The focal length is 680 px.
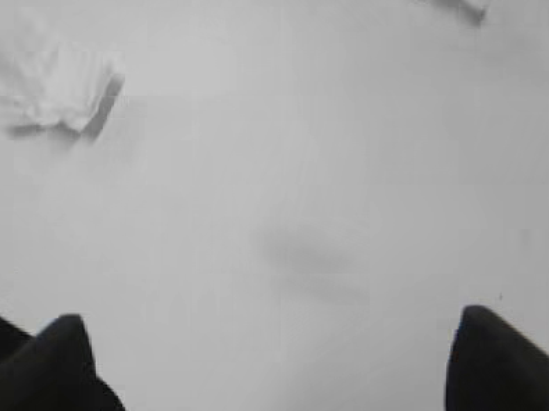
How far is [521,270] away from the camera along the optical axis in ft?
1.197

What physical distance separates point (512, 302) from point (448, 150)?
88mm

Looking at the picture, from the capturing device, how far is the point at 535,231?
36.5 centimetres

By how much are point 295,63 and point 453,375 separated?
0.274m

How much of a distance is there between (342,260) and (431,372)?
0.077 m

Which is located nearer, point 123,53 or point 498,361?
point 498,361

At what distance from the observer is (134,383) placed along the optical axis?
0.364 meters

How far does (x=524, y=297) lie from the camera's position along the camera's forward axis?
1.195 feet

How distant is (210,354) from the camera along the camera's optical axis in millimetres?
364

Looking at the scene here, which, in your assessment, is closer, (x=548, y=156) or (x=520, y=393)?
(x=520, y=393)

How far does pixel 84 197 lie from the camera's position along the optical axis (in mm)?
368

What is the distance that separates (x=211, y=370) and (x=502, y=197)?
0.181 m

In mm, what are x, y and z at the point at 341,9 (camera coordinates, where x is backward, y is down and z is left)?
(-370, -106, -36)

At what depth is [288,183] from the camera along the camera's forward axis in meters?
0.367

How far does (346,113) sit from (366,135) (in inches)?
0.63

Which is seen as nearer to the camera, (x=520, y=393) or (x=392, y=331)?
(x=520, y=393)

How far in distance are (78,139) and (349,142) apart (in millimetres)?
145

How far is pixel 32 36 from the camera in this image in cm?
36.6

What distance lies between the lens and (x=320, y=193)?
0.366m

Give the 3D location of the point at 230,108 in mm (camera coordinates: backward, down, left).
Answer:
(-368, -52, 24)

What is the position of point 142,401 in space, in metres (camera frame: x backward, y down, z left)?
(-0.364, 0.105, 0.071)
